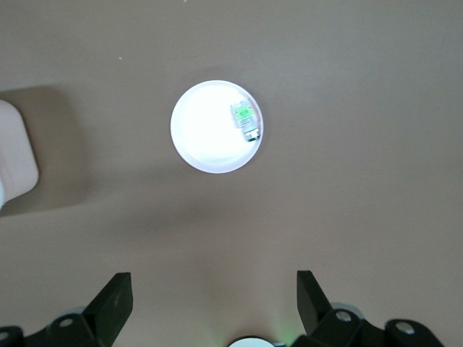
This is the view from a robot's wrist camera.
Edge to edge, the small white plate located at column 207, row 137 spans 7.2 inches.
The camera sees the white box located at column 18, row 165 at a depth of 20.8 inches.
